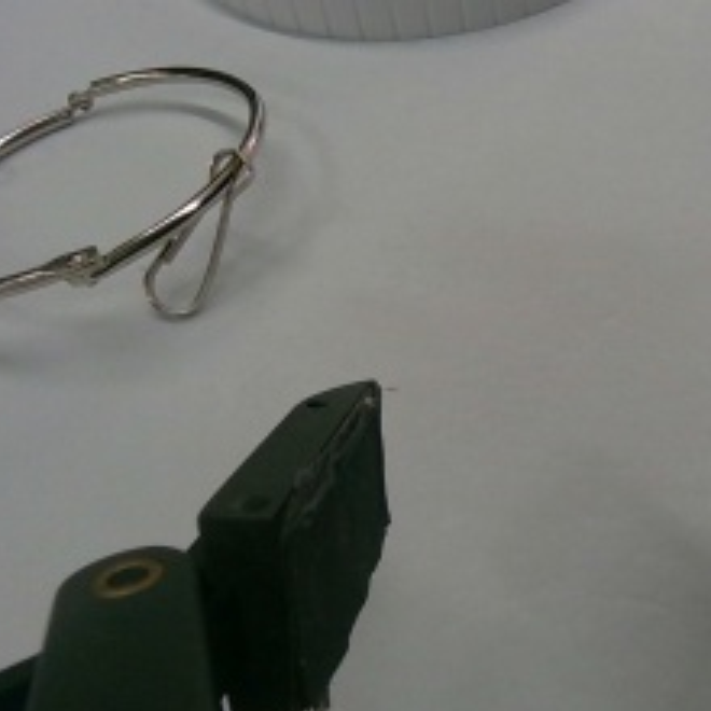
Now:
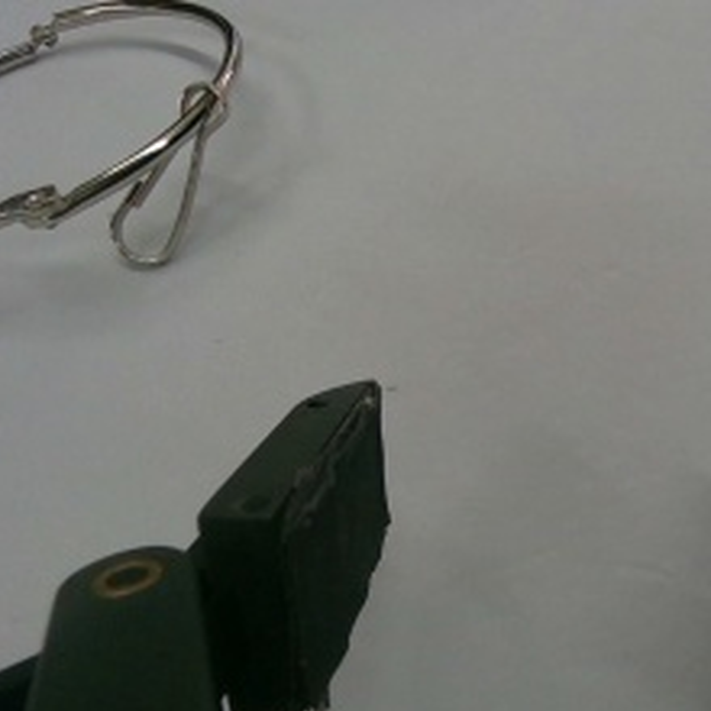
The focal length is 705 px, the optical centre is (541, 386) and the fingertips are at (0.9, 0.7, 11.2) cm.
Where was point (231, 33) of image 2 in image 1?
[254, 99]
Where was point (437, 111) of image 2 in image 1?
[446, 166]
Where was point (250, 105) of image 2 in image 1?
[272, 163]
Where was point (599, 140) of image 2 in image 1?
[599, 189]
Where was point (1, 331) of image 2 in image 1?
[44, 380]
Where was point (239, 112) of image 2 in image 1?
[263, 173]
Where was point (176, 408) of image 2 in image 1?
[205, 451]
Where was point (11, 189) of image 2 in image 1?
[54, 248]
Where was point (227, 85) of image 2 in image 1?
[253, 150]
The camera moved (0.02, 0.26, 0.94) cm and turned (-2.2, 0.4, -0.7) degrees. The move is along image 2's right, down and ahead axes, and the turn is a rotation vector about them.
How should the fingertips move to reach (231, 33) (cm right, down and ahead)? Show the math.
In image 1: (254, 99)
Lens distortion: small
With the camera's turn undone = (254, 99) rotated by (2.2, -0.4, 0.7) degrees = (247, 62)
Parallax in y = 62 − 33 = 29 px
Pixels from centre = 62 − 386 = -324 px
Depth = (focal length × move down − pixels from centre × move ahead) ÷ parallax = (705 × 0.26 − (-324) × 0.94) ÷ 29 = (183.3 − (-304.56)) ÷ 29 = 487.86 ÷ 29 = 16.8 cm
Right of the camera = (x − centre x) × depth ÷ focal length = (231 − 541) × 16.8 ÷ 705 = -7.4 cm
Down from the camera = (y − centre y) × depth ÷ focal length = (33 − 386) × 16.8 ÷ 705 = -8.4 cm
From the fingertips = (right, down, depth) − fingertips = (-7.4, -8.4, 16.8) − (0.9, 0.7, 11.2) = (-8.3, -9.1, 5.6) cm
Is that point where the fingertips would close? no
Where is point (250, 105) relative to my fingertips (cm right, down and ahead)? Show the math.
In image 1: (272, 163)
Lens distortion: small
With the camera's turn undone = (272, 163) rotated by (2.2, -0.4, 0.7) degrees = (266, 129)
Parallax in y = 129 − 105 = 24 px
Pixels from centre = 129 − 386 = -257 px
Depth = (focal length × move down − pixels from centre × move ahead) ÷ parallax = (705 × 0.26 − (-257) × 0.94) ÷ 24 = (183.3 − (-241.58)) ÷ 24 = 424.88 ÷ 24 = 17.7 cm
Right of the camera = (x − centre x) × depth ÷ focal length = (250 − 541) × 17.7 ÷ 705 = -7.3 cm
Down from the camera = (y − centre y) × depth ÷ focal length = (105 − 386) × 17.7 ÷ 705 = -7.1 cm
From the fingertips = (right, down, depth) − fingertips = (-7.3, -7.1, 17.7) − (0.9, 0.7, 11.2) = (-8.2, -7.8, 6.5) cm
Is that point where the fingertips would close? no
